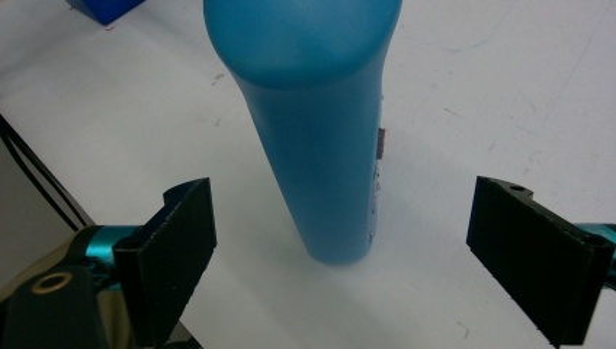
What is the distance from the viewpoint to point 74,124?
300mm

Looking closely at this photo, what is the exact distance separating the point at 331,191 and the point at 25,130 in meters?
0.346

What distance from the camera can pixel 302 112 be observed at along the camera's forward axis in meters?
0.081

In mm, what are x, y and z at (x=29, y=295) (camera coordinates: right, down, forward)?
(-48, 21, 54)

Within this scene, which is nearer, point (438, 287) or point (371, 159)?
point (371, 159)

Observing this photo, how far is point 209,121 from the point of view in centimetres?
27.7

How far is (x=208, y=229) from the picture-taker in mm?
100

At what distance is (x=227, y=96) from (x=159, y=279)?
0.246m

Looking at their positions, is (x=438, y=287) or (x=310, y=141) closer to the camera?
(x=310, y=141)

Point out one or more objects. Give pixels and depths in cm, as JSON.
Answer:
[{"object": "blue bottle", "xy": [320, 122], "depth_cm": 8.5}]

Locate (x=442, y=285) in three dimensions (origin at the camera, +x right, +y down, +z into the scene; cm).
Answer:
(8.0, 6.7, 18.7)

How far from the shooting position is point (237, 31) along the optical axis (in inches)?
2.80

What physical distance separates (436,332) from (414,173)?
0.103 meters

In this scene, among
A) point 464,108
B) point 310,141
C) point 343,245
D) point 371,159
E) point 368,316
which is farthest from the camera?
point 464,108

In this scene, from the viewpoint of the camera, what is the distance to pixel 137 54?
1.132ft

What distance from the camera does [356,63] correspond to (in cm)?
7.1

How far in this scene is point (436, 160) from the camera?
230 mm

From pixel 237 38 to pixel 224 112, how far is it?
0.716 feet
